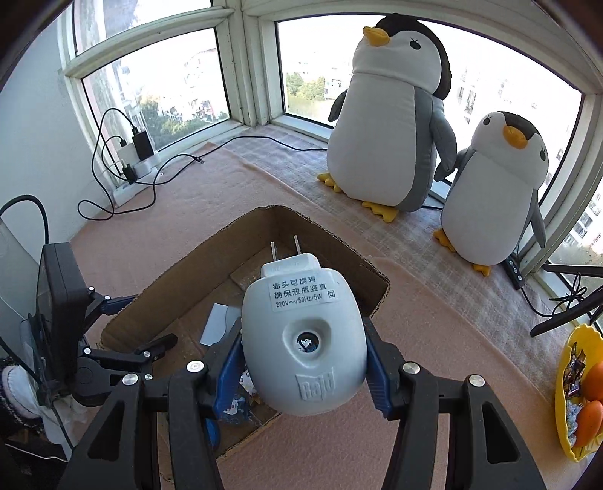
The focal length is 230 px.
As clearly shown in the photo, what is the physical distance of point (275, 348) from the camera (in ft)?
0.260

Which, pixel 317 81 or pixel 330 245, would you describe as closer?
pixel 330 245

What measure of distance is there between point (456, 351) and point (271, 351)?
23.0 cm

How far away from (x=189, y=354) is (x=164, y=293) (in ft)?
0.230

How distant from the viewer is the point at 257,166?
427mm

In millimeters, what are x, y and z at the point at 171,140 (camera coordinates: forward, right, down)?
(491, -353, -327)

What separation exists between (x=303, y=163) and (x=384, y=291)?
1.071ft

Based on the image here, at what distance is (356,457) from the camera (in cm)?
15.3

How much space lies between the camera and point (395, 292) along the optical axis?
25.2 cm

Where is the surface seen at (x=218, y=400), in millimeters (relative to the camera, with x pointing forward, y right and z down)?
(64, -28, 46)

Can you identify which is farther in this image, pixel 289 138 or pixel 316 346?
pixel 289 138

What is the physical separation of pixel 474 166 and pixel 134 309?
0.411 m

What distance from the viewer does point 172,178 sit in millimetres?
435

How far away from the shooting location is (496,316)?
0.221 m

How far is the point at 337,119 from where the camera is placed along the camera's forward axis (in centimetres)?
33.0

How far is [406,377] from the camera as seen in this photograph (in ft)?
0.224

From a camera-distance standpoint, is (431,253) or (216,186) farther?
(216,186)
